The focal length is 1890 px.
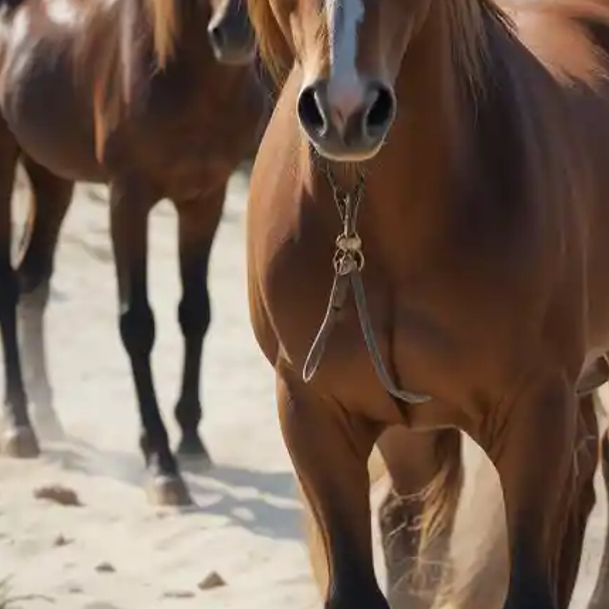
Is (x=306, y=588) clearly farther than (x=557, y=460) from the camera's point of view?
Yes

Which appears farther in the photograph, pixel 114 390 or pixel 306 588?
pixel 114 390

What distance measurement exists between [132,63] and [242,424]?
80.2 inches

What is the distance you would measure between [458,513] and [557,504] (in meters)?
0.84

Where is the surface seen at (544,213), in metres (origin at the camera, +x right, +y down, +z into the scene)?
(0.47, -0.18, 3.71)

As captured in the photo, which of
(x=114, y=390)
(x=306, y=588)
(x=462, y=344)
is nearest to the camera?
(x=462, y=344)

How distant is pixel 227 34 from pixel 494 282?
3765mm

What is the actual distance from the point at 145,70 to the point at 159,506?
1.76m

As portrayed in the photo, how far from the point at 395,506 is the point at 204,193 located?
365 centimetres

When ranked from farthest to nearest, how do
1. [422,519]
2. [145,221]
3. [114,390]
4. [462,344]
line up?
[114,390] > [145,221] > [422,519] > [462,344]

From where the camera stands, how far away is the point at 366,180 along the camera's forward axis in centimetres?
361

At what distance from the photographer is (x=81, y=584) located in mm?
6537

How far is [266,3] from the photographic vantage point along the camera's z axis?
12.0 ft

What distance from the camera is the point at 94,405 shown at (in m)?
9.62

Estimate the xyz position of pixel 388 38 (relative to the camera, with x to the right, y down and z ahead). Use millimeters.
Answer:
(147, -464, 3307)

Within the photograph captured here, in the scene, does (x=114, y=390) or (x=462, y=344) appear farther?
(x=114, y=390)

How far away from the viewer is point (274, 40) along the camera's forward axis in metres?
3.76

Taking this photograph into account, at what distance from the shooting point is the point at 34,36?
8.57 m

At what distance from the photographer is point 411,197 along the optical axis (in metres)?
3.60

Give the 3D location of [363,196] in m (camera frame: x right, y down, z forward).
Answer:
(0.11, -0.21, 3.61)

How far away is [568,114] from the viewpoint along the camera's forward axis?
4183 millimetres

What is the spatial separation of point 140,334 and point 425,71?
181 inches

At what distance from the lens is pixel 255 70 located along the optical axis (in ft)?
23.4
